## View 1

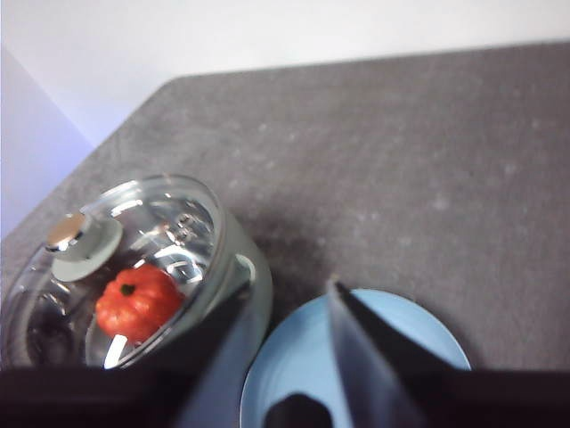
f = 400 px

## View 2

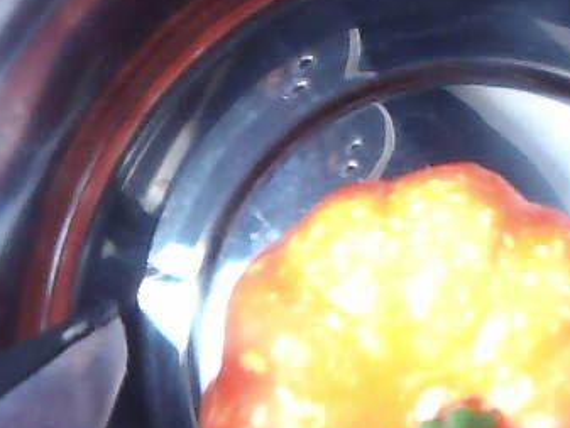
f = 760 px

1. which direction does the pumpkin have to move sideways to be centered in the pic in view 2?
left
